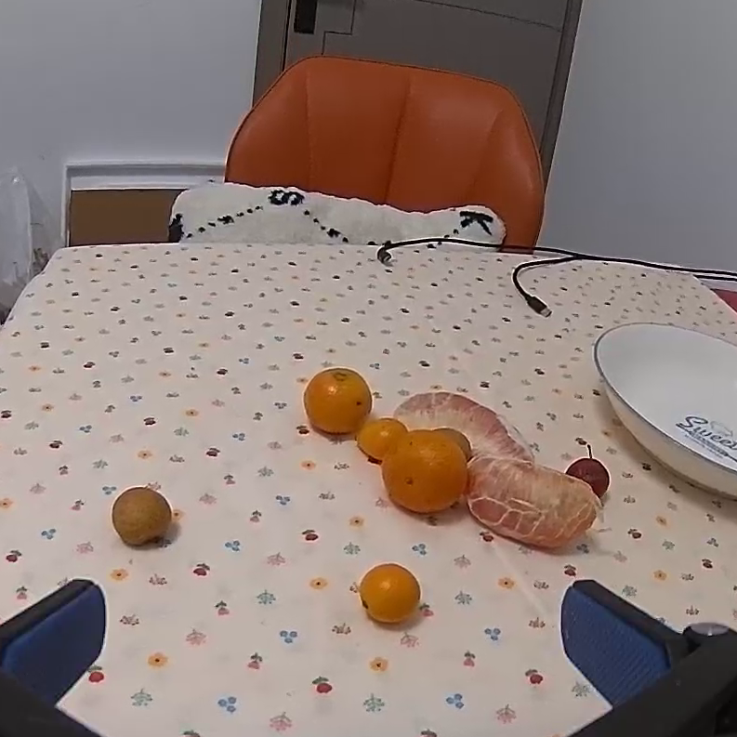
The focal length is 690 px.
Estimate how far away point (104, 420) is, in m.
0.388
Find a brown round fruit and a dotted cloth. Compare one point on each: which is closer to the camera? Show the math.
Brown round fruit: at (139, 512), depth: about 30.2 cm
Dotted cloth: at (139, 365), depth: about 44.3 cm
Comparison: 30.2 < 44.3
Answer: brown round fruit
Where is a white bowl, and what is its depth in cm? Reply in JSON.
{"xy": [713, 411], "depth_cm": 47.2}
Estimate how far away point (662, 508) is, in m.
0.377
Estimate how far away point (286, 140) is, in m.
0.987
